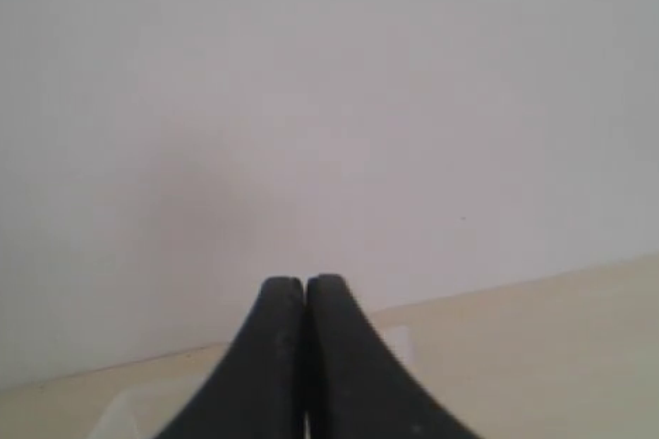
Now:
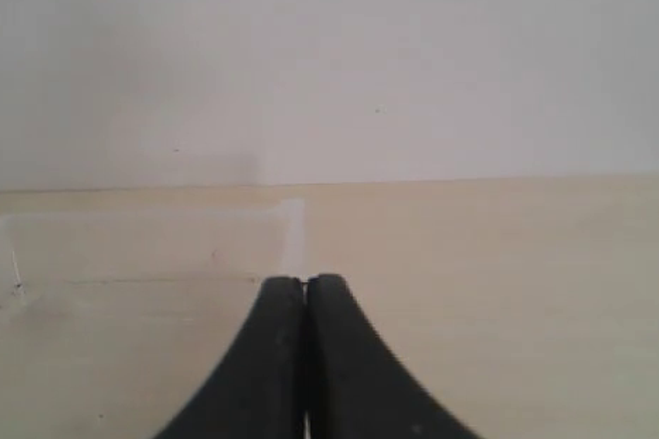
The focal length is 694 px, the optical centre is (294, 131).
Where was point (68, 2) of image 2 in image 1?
[153, 175]
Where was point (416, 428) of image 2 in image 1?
on the gripper
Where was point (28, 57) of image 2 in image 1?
[125, 231]
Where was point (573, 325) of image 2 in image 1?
out of view
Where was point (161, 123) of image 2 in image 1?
[255, 271]
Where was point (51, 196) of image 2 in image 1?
[164, 361]
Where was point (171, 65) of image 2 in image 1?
[254, 214]
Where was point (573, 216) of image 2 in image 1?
out of view
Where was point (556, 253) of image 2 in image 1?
out of view
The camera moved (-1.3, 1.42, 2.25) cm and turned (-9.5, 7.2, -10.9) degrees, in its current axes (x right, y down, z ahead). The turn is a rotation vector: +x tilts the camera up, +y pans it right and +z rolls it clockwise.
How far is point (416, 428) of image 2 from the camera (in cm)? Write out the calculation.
Same point in image 1: it moves with the camera, so can't triangulate
Estimated depth ≈ 7.2 cm
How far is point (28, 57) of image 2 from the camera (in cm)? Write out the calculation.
Same point in image 1: (125, 231)
Lens distortion: small
Corrected for the turn = (125, 231) rotated by (9.5, -7.2, 10.9) degrees = (25, 74)
Parallax in y = 74 − 57 = 17 px
Pixels from centre = 74 − 131 = -57 px
Depth = (focal length × move down − pixels from centre × move ahead) ÷ parallax = (694 × 1.42 − (-57) × 2.25) ÷ 17 = (985.48 − (-128.25)) ÷ 17 = 1113.73 ÷ 17 = 65.5 cm
